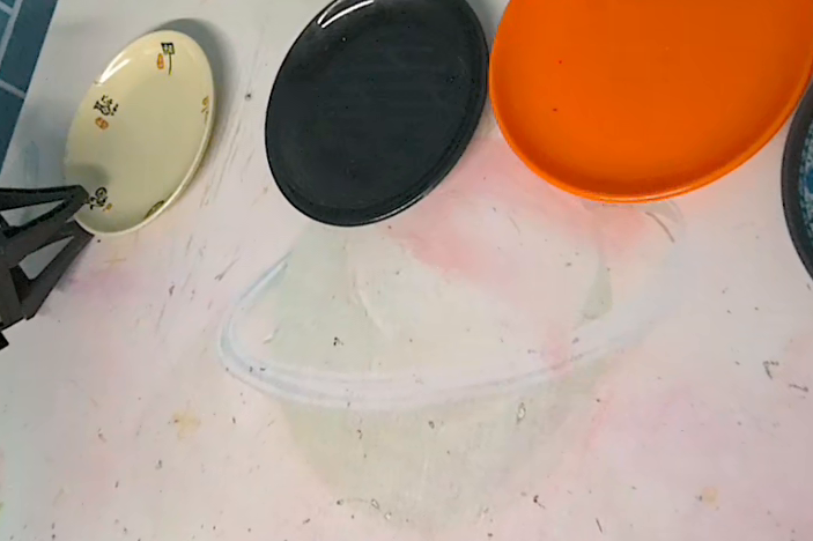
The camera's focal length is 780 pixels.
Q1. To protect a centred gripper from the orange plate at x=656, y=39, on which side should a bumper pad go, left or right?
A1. Right

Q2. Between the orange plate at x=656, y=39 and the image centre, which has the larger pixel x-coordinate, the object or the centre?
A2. The object

